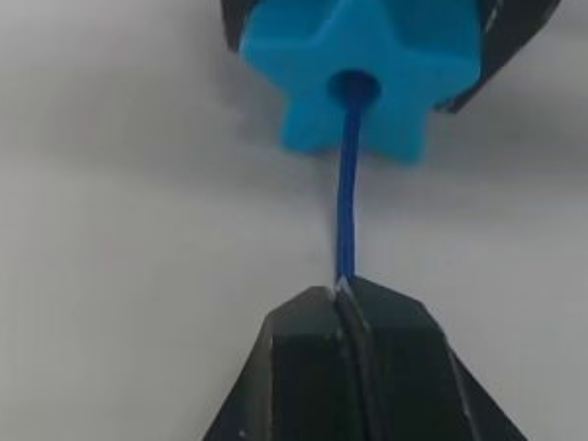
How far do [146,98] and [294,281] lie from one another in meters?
0.037

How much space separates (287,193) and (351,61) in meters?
0.022

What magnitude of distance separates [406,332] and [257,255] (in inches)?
1.44

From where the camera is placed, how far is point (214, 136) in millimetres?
116

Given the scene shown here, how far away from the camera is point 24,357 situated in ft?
0.302

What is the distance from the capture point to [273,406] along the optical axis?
66mm

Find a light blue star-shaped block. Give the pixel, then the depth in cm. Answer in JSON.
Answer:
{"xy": [359, 16], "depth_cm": 9.6}

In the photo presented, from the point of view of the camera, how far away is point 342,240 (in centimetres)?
11.2

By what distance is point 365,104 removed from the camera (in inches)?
4.23

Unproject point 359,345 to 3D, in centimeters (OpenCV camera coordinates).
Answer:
(0.6, 1.2, 7.3)

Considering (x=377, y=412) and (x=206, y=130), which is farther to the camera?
(x=206, y=130)

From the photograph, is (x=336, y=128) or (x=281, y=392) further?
(x=336, y=128)

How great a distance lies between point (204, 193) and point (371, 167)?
0.025m

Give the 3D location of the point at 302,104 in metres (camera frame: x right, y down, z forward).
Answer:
(0.001, -0.016, 0.110)

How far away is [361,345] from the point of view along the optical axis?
73 millimetres

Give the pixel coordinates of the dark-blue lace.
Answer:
(343, 208)

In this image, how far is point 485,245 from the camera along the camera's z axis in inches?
4.39

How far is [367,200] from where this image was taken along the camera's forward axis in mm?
115
